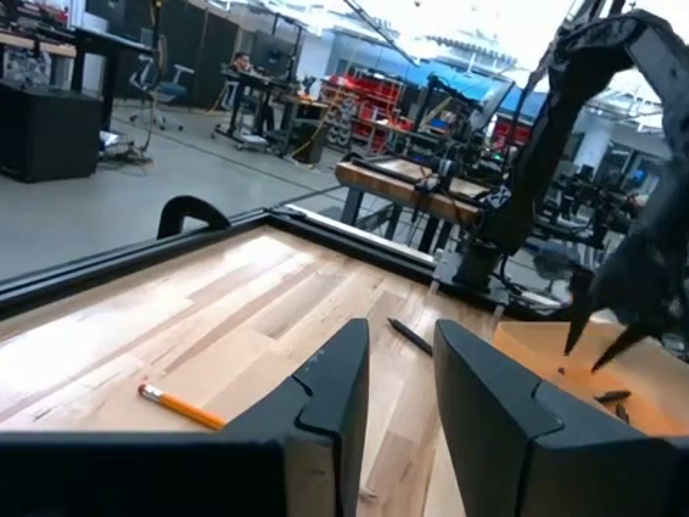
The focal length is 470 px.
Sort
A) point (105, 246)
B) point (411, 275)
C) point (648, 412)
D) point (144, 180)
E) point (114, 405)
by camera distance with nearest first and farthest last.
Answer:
point (114, 405), point (648, 412), point (411, 275), point (105, 246), point (144, 180)

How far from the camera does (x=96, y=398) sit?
338 mm

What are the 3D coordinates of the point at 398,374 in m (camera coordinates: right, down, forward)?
(0.056, 0.119, 0.476)

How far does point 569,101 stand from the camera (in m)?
0.611

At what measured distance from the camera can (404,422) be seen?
40.5 cm

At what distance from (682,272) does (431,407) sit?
0.884 ft

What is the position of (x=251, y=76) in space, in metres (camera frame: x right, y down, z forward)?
(-0.933, -1.841, 4.771)

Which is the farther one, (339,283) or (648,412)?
(339,283)

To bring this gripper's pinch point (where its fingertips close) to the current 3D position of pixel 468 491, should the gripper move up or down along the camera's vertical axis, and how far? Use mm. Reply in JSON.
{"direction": "down", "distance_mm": 21}

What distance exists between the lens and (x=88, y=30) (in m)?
3.152

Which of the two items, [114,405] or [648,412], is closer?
[114,405]

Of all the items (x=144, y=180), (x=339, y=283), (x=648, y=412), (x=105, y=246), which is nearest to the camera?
(x=648, y=412)

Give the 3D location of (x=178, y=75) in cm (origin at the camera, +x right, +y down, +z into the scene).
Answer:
(-159.4, -176.6, 456.4)

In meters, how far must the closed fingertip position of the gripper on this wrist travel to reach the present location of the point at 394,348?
0.430

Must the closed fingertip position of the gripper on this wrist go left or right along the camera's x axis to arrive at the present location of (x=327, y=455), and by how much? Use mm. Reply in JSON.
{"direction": "left", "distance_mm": 17}

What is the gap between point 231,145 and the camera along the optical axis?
4910 millimetres

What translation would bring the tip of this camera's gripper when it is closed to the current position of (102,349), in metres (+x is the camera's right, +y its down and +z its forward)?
(-0.212, 0.054, 0.278)

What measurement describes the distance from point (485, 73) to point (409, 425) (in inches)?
180.76

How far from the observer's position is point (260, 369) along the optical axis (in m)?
0.421

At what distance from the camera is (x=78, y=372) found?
0.355 meters

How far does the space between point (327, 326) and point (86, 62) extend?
384.2cm

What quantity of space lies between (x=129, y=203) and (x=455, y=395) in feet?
10.796

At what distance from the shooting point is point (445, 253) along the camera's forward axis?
0.805 metres

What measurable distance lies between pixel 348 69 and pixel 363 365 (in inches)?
200.20

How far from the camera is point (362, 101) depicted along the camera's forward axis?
4.703 m

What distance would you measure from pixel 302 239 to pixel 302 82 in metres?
4.386

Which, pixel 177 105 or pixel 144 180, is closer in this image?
pixel 144 180
